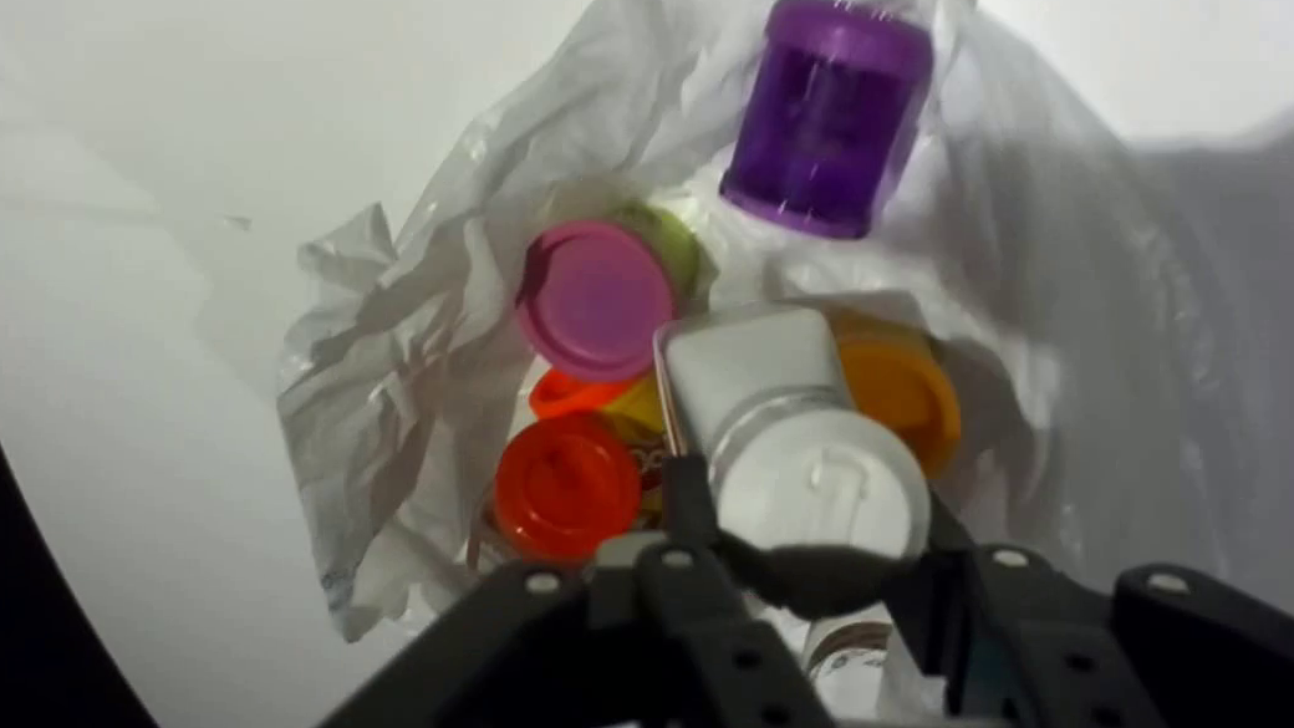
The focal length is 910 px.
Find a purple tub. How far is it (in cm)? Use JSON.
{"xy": [828, 130], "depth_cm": 24.6}
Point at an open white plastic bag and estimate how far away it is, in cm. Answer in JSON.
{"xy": [1084, 239], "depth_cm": 27.0}
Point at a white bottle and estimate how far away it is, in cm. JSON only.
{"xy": [752, 360], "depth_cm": 17.5}
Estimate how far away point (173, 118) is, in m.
0.362
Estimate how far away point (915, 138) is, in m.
0.269
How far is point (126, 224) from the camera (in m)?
0.392
